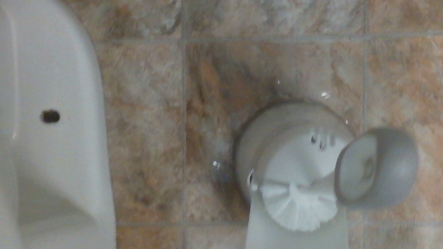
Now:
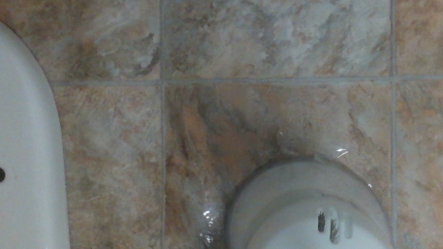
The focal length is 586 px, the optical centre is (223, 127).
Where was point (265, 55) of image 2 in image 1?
[265, 18]
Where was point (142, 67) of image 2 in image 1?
[167, 28]
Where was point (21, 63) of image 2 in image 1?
[70, 25]
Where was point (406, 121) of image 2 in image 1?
[376, 70]
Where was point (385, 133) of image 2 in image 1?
[359, 79]
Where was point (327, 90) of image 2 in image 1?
[314, 46]
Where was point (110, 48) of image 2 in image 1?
[141, 12]
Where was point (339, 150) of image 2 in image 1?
[323, 94]
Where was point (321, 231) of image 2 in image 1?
[313, 142]
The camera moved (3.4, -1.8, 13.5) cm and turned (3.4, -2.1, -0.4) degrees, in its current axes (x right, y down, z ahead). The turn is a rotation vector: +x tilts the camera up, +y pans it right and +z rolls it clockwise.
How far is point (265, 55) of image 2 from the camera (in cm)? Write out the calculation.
In image 1: (265, 18)
Lens distortion: small
With the camera's turn undone = (265, 18) rotated by (-3.4, 2.1, 0.4) degrees = (287, 54)
Parallax in x = 287 − 265 = 22 px
Pixels from centre = 287 − 223 = 64 px
Depth = (focal length × move right − pixels from centre × move ahead) ÷ parallax = (586 × 3.4 − 64 × 13.5) ÷ 22 = (1992.4 − 864) ÷ 22 = 1128.4 ÷ 22 = 51.3 cm
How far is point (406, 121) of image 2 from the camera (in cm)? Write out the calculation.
In image 1: (376, 70)
Lens distortion: small
With the camera's turn undone = (376, 70) rotated by (-3.4, 2.1, 0.4) degrees = (399, 106)
Parallax in y = 106 − 121 = -15 px
Pixels from centre = 106 − 127 = -21 px
Depth = (focal length × move down − pixels from centre × move ahead) ÷ parallax = (586 × (-1.8) − (-21) × 13.5) ÷ (-15) = (-1054.8 − (-283.5)) ÷ (-15) = -771.3 ÷ (-15) = 51.4 cm
